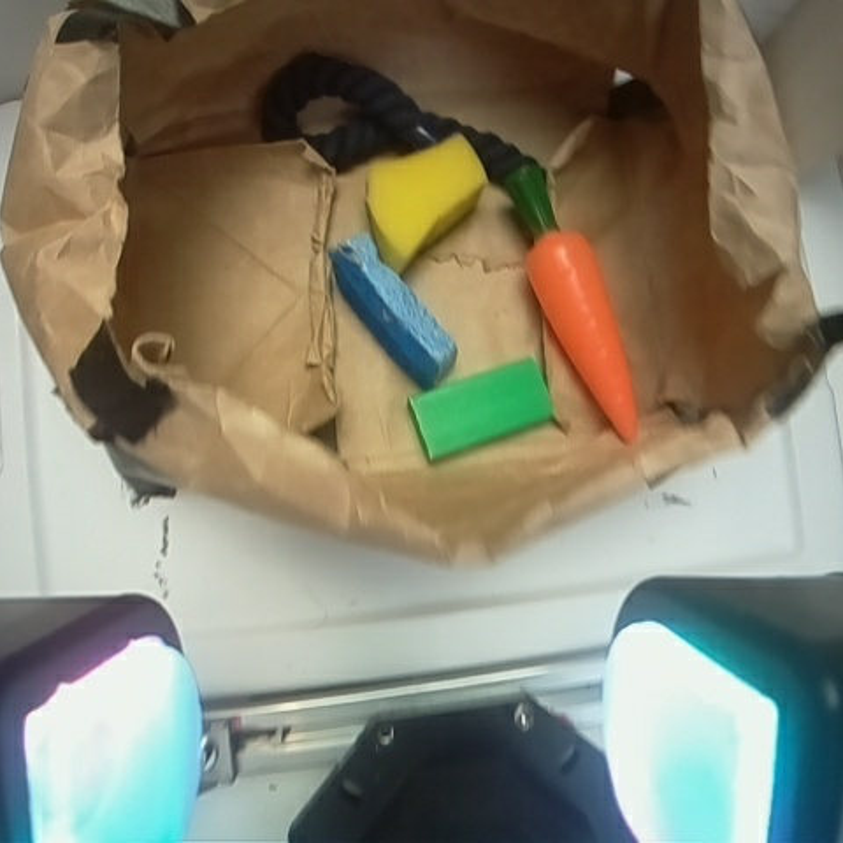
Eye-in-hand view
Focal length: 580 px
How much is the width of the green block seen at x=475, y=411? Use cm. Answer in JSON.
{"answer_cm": 3.0}
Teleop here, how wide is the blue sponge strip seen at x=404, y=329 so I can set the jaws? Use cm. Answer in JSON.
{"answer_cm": 2.4}
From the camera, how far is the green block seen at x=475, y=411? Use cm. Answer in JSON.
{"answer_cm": 25.7}
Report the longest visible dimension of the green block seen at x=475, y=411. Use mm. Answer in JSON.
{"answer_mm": 60}
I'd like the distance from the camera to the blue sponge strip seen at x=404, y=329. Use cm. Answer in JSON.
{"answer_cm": 24.6}
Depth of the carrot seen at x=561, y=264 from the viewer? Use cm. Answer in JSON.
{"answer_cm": 24.5}
